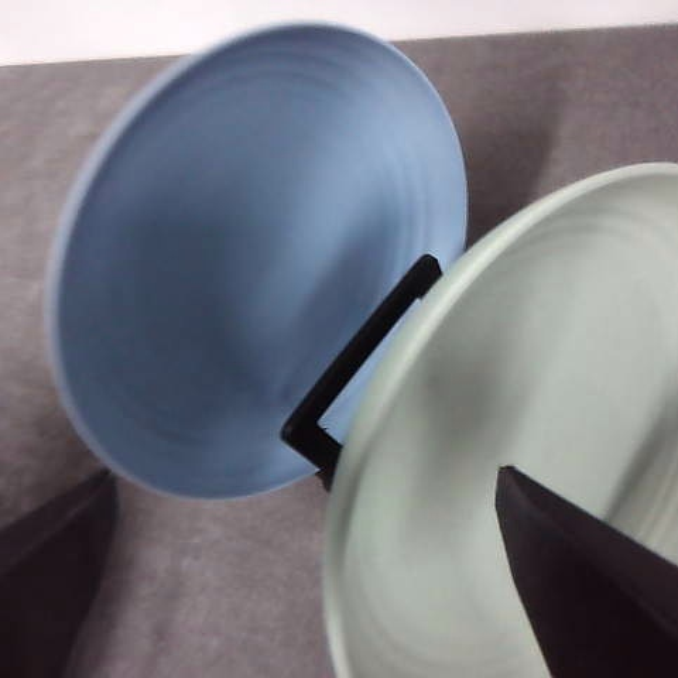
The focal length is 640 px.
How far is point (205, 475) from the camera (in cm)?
28.0
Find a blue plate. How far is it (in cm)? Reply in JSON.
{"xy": [269, 187], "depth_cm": 26.7}
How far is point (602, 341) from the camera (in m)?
0.22
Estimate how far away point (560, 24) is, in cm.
40.8
